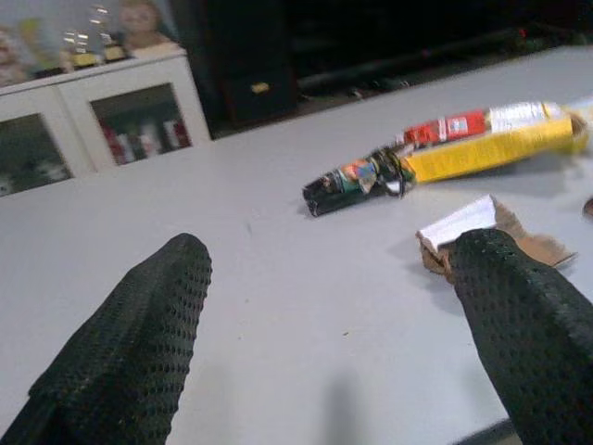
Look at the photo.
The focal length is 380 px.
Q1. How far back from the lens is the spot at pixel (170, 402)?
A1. 2.9 in.

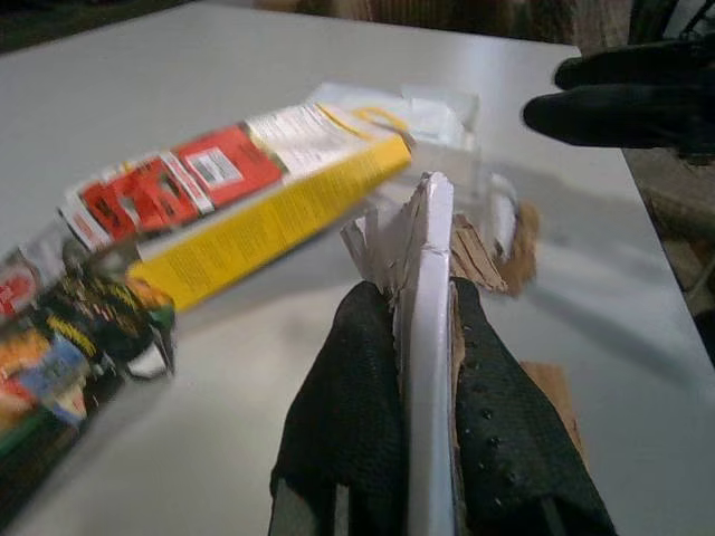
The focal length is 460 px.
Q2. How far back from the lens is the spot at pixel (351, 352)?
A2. 2.6 in.

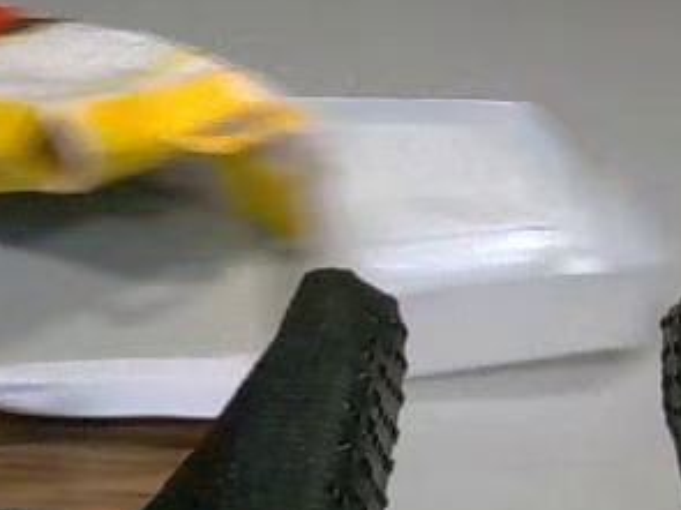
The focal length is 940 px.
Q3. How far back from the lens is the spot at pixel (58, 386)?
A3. 8.5 in.

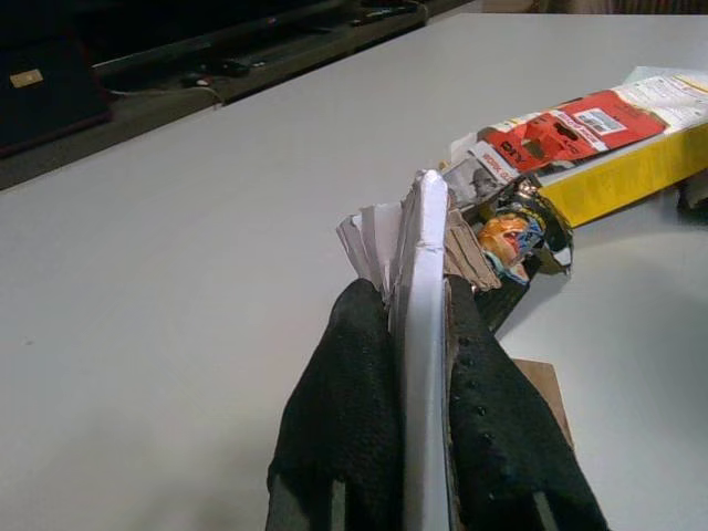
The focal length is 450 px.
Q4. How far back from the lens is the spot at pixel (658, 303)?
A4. 9.3 in.

